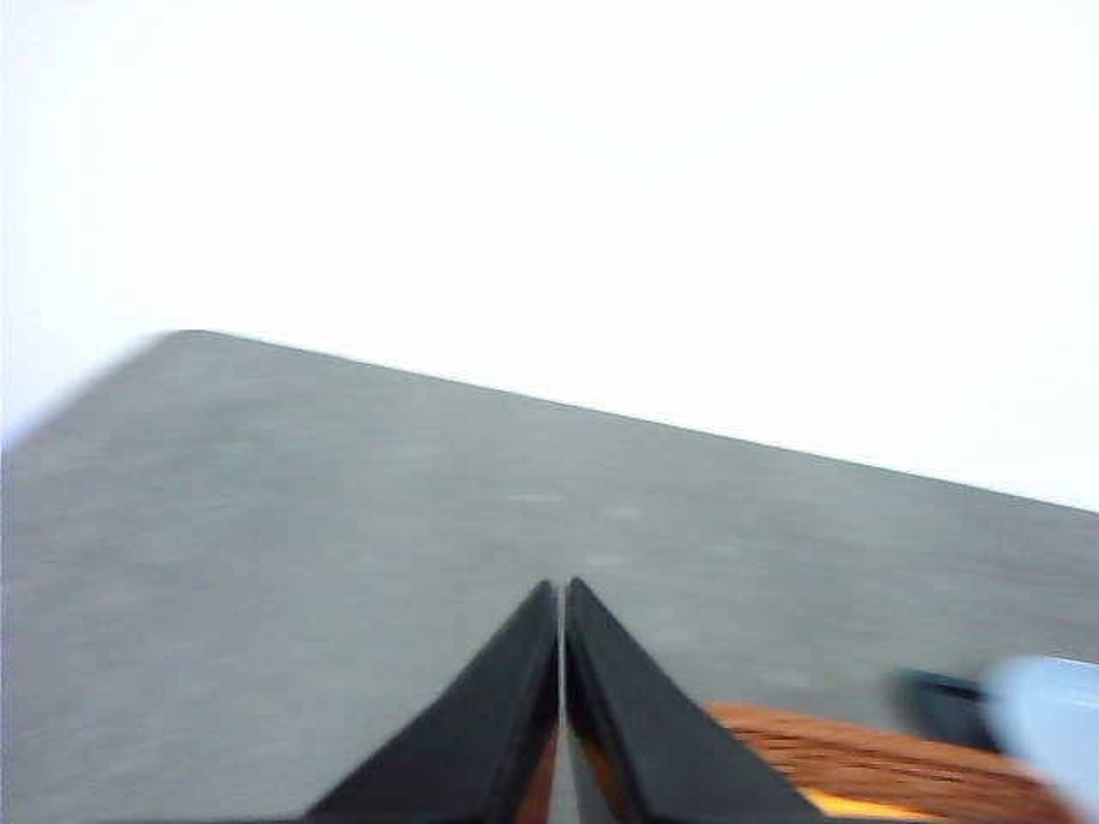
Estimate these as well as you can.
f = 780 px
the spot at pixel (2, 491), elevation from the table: 0.0 cm
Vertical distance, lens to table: 32.9 cm
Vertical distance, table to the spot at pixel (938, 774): 5.7 cm
